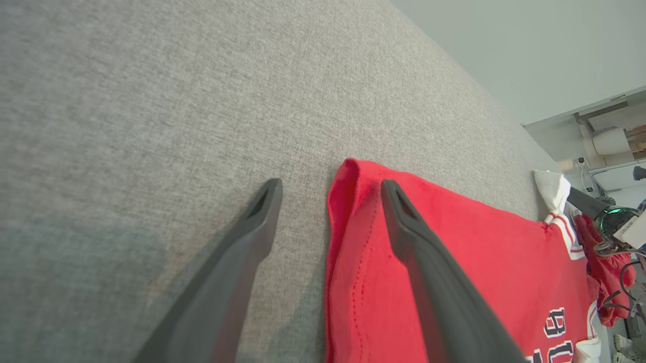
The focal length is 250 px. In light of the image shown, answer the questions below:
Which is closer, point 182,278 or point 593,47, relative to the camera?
point 182,278

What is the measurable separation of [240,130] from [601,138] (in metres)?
4.651

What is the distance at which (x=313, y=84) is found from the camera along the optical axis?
12.4 cm

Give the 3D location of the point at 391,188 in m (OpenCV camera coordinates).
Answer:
(0.026, 0.007, 0.095)

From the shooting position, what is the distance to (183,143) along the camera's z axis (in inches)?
3.29

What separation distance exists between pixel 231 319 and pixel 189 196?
1.61 inches

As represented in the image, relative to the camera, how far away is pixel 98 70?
0.075 m

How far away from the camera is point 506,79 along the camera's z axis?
25.80 inches

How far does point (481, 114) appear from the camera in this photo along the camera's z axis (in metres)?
0.253

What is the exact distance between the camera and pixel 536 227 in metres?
0.222

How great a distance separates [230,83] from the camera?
9.9 cm

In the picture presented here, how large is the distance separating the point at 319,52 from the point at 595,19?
0.708 m

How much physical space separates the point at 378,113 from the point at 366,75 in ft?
0.085

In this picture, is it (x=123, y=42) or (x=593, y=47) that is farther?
(x=593, y=47)

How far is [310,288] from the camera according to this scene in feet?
0.313

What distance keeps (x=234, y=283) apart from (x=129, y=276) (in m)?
0.032

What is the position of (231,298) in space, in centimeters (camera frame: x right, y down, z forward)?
(-2.4, 3.2, 6.1)

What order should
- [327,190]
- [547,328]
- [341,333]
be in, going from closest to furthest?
[341,333], [327,190], [547,328]

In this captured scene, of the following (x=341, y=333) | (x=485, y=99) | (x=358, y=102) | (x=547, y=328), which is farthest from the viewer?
(x=485, y=99)

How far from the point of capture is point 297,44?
0.126 m

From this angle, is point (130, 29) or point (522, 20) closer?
point (130, 29)

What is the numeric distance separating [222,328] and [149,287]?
0.097 feet

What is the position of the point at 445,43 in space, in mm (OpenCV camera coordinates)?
(287, -305, 580)
